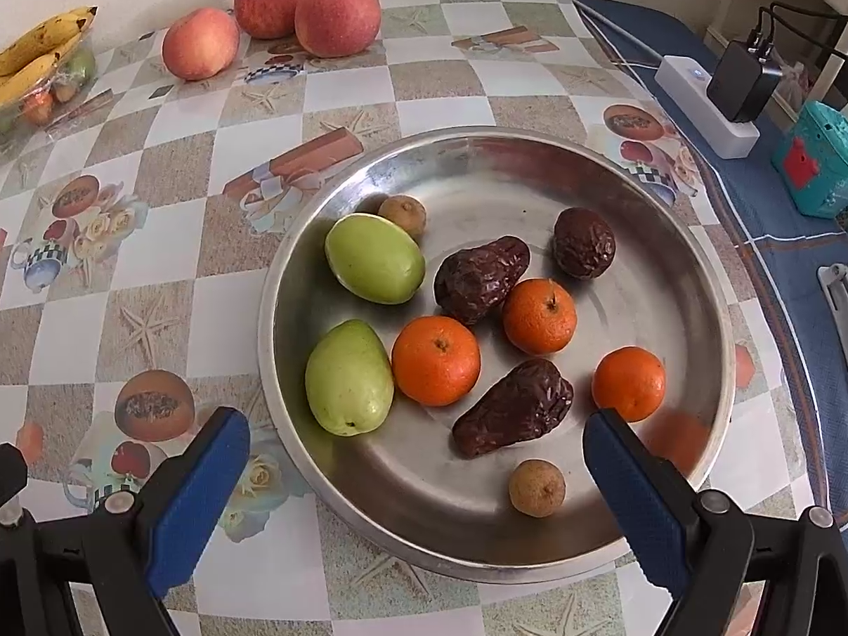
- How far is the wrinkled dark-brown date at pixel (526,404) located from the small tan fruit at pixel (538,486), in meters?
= 0.034
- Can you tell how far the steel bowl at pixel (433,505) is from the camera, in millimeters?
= 167
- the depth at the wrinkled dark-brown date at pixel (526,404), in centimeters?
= 16.5
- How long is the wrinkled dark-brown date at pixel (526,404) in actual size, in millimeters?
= 52
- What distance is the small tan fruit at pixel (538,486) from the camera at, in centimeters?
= 15.5
